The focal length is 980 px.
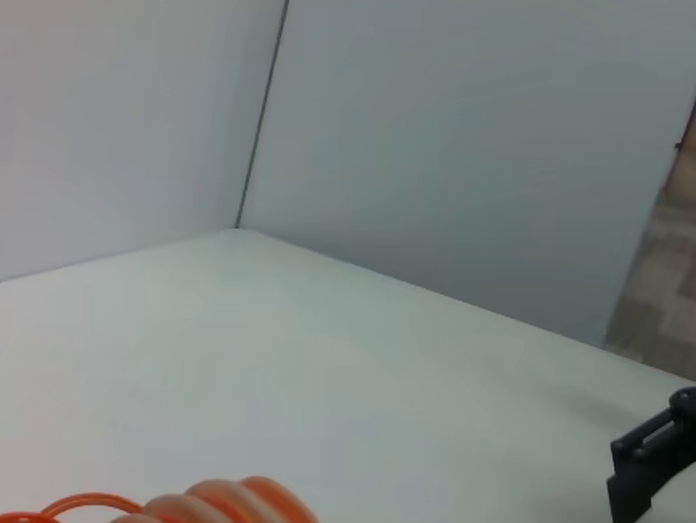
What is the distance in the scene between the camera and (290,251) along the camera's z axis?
859mm

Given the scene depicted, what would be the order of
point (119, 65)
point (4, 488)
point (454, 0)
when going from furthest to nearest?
point (454, 0) → point (119, 65) → point (4, 488)

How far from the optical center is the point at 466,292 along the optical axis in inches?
34.94

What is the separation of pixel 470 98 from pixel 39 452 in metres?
0.533

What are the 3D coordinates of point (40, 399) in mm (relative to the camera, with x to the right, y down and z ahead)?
(-149, 67, 474)

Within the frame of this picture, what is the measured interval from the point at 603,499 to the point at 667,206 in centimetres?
475.7

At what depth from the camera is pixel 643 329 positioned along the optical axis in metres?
3.158

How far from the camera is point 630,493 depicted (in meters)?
0.414

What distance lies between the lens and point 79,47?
0.618 metres

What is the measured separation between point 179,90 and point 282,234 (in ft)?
0.663

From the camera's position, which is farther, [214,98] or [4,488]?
[214,98]

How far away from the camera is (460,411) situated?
595 millimetres

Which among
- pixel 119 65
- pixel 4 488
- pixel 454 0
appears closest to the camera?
pixel 4 488

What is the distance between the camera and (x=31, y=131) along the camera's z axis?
599mm

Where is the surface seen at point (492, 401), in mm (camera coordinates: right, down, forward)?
(93, 90, 624)

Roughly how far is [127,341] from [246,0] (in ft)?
1.112

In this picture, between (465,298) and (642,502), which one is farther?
(465,298)

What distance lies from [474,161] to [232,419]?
1.400 ft

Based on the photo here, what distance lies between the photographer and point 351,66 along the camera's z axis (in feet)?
2.818

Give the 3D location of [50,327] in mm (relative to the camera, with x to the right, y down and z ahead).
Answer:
(-171, 38, 564)

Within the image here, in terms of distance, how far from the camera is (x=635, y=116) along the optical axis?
32.63 inches

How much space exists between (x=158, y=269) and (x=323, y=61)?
25.7cm

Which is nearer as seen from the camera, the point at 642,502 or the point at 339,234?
the point at 642,502
